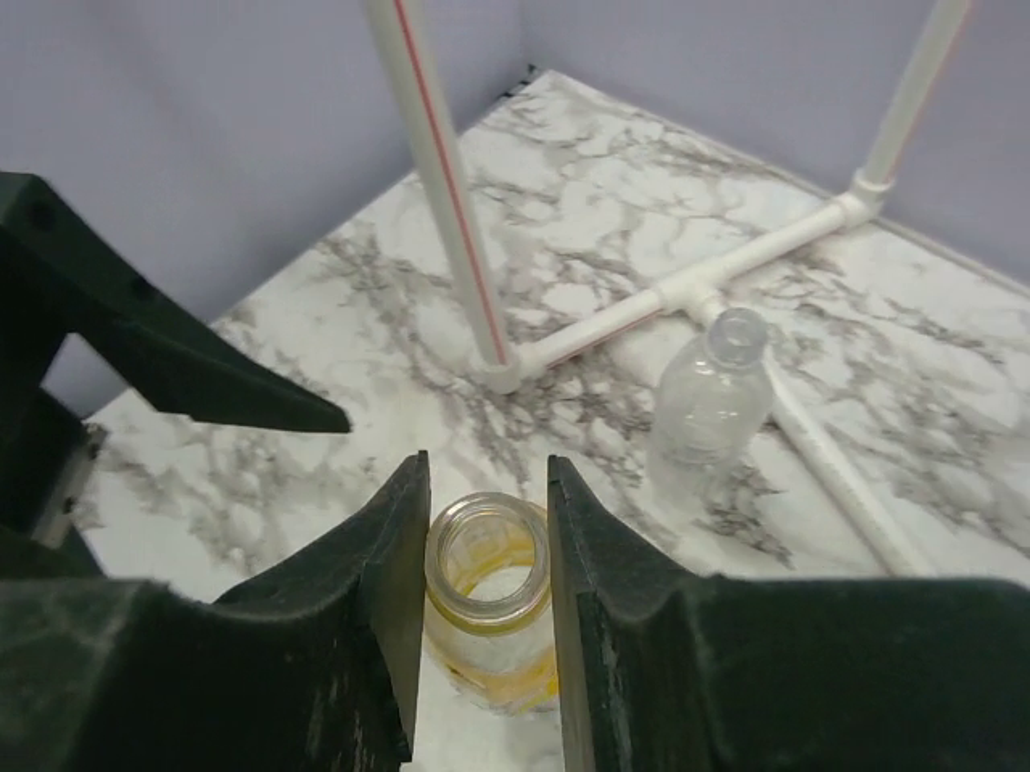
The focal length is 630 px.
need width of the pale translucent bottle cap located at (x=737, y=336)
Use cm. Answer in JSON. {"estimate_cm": 2.8}
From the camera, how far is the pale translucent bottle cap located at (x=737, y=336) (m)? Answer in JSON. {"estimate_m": 0.313}
